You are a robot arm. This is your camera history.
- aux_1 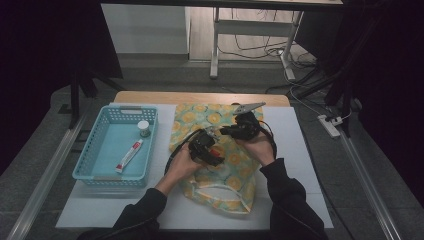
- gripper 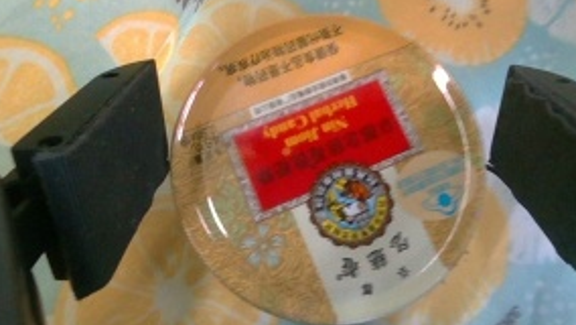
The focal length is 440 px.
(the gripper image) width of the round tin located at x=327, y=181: 5.7 centimeters
